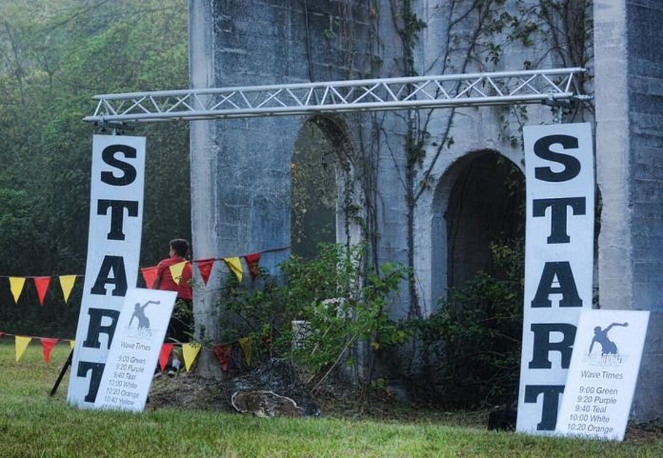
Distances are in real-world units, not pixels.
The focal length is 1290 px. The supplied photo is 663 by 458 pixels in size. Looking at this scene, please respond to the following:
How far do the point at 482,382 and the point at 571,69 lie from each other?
4841 mm

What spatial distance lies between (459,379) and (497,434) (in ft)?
15.0

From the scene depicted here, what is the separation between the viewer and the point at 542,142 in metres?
10.8

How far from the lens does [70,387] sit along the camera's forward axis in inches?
481

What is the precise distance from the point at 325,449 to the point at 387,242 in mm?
6200

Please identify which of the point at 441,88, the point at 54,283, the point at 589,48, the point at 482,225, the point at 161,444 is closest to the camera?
the point at 161,444

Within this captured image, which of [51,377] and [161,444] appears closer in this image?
[161,444]

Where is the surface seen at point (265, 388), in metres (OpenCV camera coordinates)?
(-0.66, 1.60, 12.95)

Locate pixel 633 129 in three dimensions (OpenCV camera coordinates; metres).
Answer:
(2.78, -0.92, 11.88)

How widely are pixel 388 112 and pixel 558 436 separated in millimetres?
6169

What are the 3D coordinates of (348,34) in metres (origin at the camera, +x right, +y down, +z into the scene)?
(0.21, -2.30, 15.31)

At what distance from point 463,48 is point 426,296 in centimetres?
297

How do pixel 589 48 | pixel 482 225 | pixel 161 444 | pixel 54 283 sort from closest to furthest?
pixel 161 444 < pixel 589 48 < pixel 482 225 < pixel 54 283

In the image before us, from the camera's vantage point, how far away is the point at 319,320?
43.0 ft

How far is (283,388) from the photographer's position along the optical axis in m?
12.9

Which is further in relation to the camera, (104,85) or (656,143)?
(104,85)

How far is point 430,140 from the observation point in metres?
15.3

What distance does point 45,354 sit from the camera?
14.2 metres

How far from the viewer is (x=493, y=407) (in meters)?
14.0

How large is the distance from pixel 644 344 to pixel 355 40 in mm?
5448

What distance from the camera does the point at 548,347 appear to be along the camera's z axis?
10602mm

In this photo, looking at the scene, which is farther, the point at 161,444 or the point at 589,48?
the point at 589,48

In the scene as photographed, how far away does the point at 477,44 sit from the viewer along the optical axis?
15062mm
